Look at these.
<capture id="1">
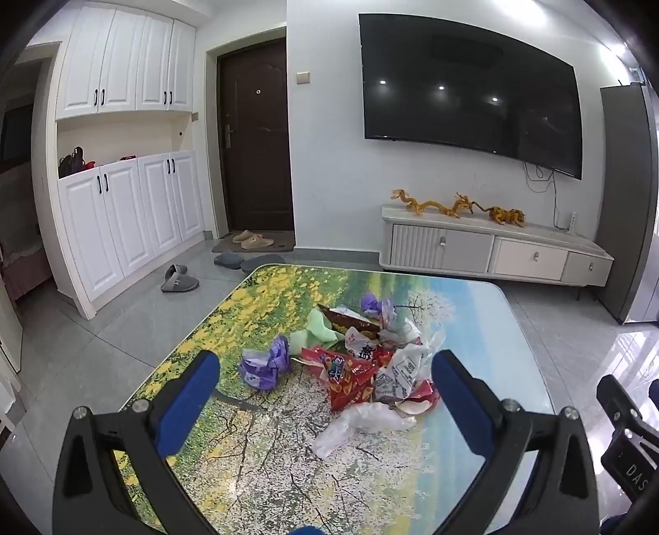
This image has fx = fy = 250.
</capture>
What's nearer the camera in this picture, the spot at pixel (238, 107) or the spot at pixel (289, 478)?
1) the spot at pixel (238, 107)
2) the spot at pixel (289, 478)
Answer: 2) the spot at pixel (289, 478)
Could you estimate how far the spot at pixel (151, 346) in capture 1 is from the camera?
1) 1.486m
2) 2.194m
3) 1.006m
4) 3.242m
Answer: 3) 1.006m
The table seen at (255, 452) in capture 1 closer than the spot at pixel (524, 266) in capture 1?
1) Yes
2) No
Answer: 1) Yes
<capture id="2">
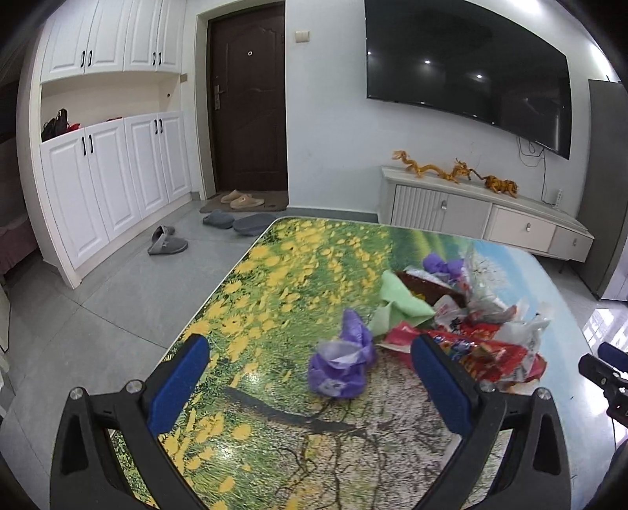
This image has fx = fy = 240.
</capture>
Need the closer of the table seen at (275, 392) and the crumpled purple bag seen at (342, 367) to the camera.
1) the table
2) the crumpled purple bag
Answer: 2) the crumpled purple bag
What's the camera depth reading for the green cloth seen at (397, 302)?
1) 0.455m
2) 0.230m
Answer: 2) 0.230m
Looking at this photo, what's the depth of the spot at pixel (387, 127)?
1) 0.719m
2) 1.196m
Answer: 2) 1.196m
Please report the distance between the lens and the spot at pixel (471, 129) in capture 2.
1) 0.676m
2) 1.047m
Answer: 2) 1.047m
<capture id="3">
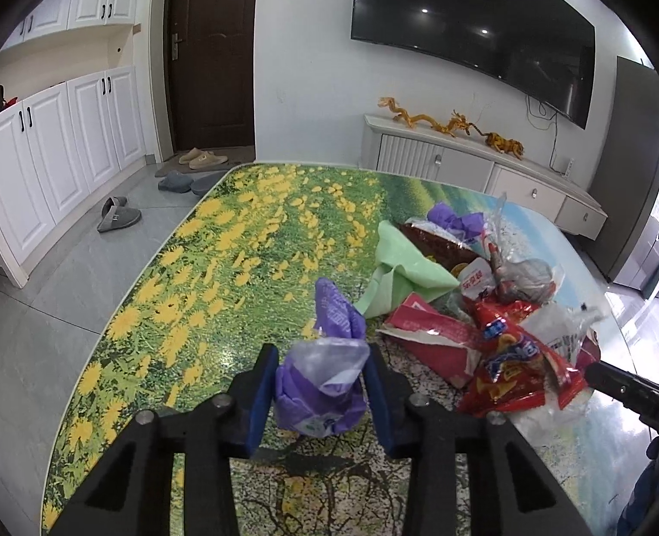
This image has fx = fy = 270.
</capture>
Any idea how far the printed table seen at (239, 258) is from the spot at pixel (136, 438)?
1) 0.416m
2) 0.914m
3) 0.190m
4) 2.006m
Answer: 3) 0.190m
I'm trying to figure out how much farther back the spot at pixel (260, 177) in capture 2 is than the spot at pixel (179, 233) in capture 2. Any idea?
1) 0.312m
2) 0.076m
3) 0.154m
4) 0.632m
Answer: 4) 0.632m
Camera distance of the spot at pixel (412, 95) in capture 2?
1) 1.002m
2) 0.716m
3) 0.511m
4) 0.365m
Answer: 1) 1.002m
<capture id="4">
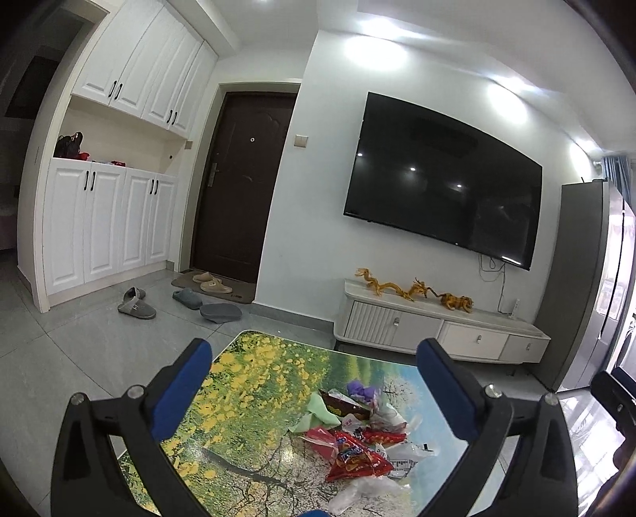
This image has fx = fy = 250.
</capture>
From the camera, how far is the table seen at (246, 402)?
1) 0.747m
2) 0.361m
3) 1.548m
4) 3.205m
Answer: 2) 0.361m
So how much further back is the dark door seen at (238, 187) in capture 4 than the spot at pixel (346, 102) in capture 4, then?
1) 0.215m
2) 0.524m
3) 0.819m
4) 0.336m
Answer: 3) 0.819m
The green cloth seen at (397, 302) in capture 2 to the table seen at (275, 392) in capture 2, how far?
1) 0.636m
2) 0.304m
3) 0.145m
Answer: 3) 0.145m
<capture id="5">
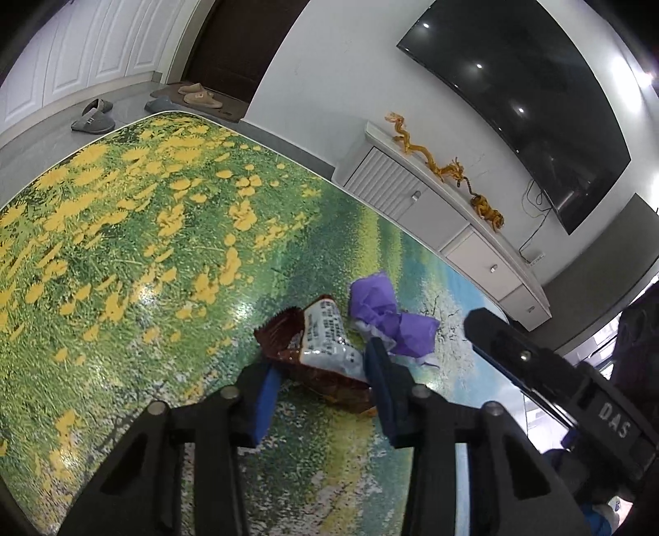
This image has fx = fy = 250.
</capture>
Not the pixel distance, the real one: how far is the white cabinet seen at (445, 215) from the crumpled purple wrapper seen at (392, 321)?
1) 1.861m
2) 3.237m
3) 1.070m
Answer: 3) 1.070m
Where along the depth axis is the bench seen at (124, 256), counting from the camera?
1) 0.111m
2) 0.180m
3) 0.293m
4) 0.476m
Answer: 1) 0.111m
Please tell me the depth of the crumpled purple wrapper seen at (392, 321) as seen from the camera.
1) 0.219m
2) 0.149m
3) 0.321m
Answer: 2) 0.149m
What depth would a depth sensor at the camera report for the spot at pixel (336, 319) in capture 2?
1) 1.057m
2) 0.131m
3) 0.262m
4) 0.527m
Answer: 3) 0.262m
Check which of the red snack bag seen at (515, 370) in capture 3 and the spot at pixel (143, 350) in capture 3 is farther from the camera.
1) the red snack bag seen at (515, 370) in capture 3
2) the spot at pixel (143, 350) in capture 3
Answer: 2) the spot at pixel (143, 350) in capture 3
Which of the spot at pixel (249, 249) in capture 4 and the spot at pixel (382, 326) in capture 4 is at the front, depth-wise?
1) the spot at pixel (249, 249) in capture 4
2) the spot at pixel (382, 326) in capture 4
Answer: 2) the spot at pixel (382, 326) in capture 4
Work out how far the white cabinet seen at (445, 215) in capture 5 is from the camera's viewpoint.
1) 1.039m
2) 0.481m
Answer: 1) 1.039m
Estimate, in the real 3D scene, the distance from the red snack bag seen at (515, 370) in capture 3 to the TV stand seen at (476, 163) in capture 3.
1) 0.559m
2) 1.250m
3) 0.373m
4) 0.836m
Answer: 2) 1.250m
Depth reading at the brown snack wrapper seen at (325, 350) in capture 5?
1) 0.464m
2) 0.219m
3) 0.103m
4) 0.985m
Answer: 3) 0.103m
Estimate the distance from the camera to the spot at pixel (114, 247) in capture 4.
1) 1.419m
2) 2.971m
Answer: 1) 1.419m
